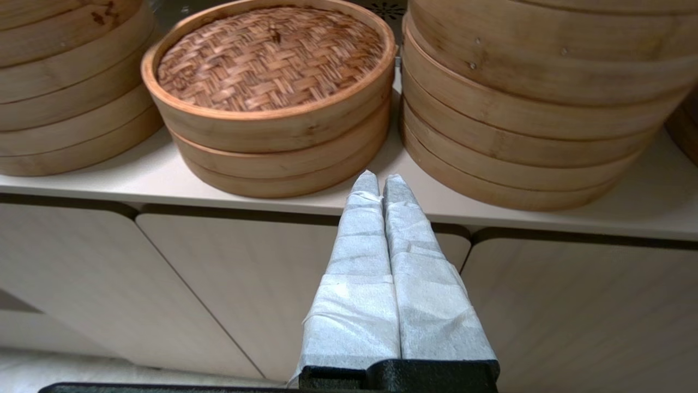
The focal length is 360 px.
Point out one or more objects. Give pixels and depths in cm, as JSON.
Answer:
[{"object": "bamboo steamer lid", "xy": [270, 57], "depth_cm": 37.2}]

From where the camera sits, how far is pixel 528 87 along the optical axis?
0.273 metres

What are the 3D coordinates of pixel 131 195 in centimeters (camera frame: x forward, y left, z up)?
(41.5, 25.9, 0.9)

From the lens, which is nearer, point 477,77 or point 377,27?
point 477,77

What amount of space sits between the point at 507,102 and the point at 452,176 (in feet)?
0.348

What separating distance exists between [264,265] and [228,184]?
0.513 ft

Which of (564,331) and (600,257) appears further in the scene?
(564,331)

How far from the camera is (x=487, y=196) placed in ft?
1.219

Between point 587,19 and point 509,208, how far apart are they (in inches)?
7.67

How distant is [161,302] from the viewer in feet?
2.195

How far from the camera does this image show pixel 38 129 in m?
0.389

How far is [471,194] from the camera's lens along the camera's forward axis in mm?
377

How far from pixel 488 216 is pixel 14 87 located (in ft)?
1.633

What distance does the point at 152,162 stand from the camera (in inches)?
17.23

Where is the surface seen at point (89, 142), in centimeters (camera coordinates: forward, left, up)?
(42.2, 31.5, 7.3)

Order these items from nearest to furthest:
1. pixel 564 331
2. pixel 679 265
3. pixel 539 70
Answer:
pixel 539 70 → pixel 679 265 → pixel 564 331

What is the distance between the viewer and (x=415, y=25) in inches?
12.75

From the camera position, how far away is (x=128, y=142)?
45.0cm
